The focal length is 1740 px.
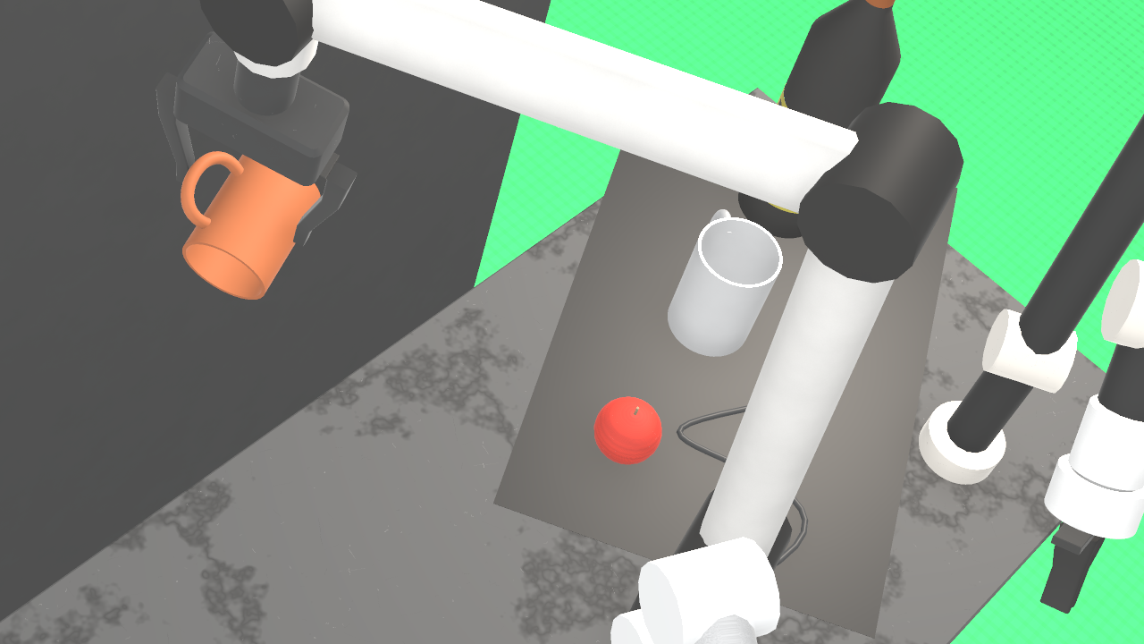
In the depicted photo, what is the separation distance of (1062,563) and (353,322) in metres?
1.241

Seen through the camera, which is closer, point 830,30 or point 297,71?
point 297,71

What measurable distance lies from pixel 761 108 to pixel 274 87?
338mm

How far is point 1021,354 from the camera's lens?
1479 millimetres

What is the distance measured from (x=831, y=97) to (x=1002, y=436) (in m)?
0.354

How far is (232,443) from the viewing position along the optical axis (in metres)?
2.240

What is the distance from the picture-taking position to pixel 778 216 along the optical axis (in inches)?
68.04

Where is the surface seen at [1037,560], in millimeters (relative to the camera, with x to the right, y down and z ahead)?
(731, 374, 2729)

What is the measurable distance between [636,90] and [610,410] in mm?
555

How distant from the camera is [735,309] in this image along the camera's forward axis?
1587 mm

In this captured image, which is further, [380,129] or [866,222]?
[380,129]

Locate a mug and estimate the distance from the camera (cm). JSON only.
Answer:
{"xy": [243, 224], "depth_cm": 133.1}

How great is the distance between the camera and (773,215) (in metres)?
1.729

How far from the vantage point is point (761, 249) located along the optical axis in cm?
161.8

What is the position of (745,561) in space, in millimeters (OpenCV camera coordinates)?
(116, 159, 1158)

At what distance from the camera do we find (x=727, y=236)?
63.89 inches

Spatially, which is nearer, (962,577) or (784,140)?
(784,140)

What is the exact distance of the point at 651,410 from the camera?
5.038 feet
